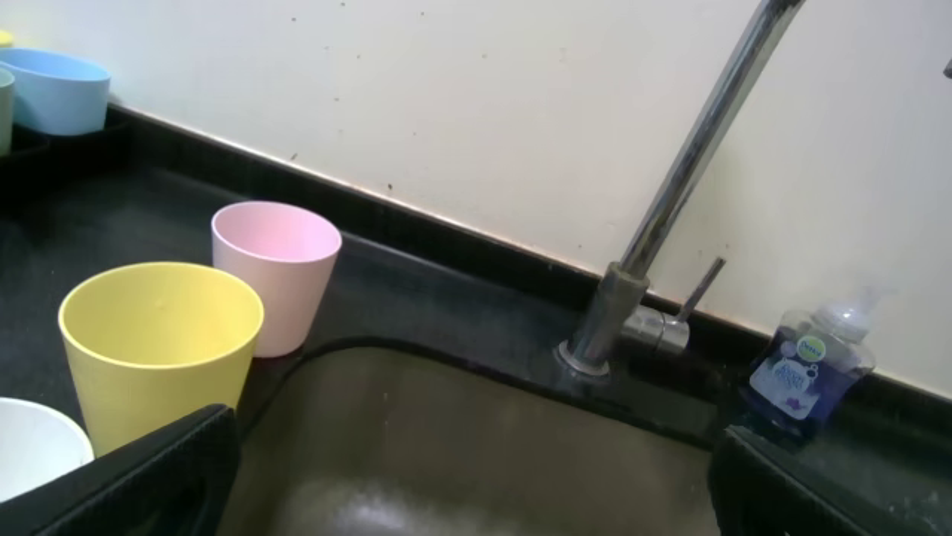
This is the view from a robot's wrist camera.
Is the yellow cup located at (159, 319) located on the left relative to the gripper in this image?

Yes.

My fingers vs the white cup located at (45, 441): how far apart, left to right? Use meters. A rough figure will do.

0.21 left

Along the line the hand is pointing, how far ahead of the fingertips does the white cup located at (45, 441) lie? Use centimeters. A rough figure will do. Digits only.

9

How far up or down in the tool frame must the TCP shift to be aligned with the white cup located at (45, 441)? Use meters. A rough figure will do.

0.11 down

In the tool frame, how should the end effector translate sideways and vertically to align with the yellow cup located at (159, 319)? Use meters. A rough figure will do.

0.16 left and 0.06 down

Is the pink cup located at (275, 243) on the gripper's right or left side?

left

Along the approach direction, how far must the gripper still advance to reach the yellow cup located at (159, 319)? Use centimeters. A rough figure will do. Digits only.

13

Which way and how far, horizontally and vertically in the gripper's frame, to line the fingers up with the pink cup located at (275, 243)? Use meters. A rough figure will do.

0.14 left and 0.07 down

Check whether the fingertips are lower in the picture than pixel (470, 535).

No.

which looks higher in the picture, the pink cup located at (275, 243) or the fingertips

The pink cup located at (275, 243).

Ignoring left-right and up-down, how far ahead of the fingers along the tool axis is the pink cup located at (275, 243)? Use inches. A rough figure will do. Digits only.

9

